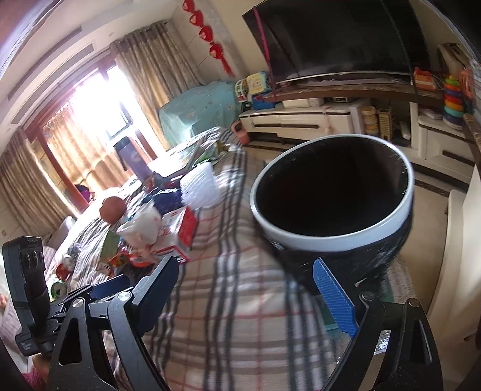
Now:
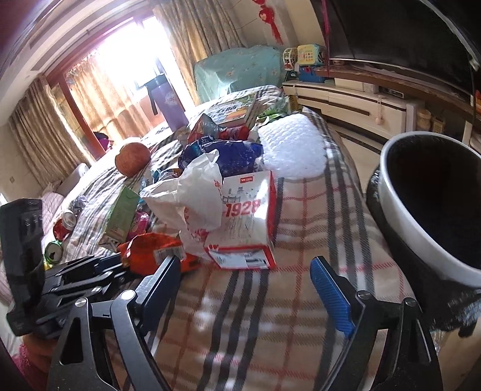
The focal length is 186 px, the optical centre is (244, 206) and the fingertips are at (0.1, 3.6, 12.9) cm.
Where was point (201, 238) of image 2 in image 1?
[148, 249]
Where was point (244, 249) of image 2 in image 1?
[166, 250]
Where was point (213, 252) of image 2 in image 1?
[155, 255]
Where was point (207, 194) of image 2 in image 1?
[149, 225]
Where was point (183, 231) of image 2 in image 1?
[141, 247]
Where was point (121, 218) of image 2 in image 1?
[108, 251]
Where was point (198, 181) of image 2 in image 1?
[143, 219]
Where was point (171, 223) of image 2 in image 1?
[134, 244]
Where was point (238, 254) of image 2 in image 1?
[168, 255]
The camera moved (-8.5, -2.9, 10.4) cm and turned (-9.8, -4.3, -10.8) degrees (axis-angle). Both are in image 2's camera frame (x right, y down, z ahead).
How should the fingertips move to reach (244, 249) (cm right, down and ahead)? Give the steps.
In image 1: (166, 250)
Lens distortion: too large to triangulate
Depth by eye: about 12.1 cm
Right of the camera = (x - centre x) * depth / focal length = (244 - 244) * 12.1 / 186 = 0.0 cm
Down from the camera = (y - centre y) * depth / focal length = (249 - 206) * 12.1 / 186 = 2.8 cm
From the fingertips = (right, down, depth) - fingertips = (0.0, 2.8, 12.1) - (0.1, 3.6, 12.9) = (-0.1, -0.8, -0.8) cm
Between the fingers? maybe
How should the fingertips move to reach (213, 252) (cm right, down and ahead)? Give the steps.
In image 1: (155, 255)
Lens distortion: too large to triangulate
Depth by eye: about 12.9 cm
Right of the camera = (x - centre x) * depth / focal length = (213 - 244) * 12.9 / 186 = -2.2 cm
Down from the camera = (y - centre y) * depth / focal length = (252 - 206) * 12.9 / 186 = 3.2 cm
From the fingertips = (right, down, depth) - fingertips = (-2.2, 3.2, 12.9) - (0.1, 3.6, 12.9) = (-2.3, -0.4, 0.0) cm
Between the fingers? maybe
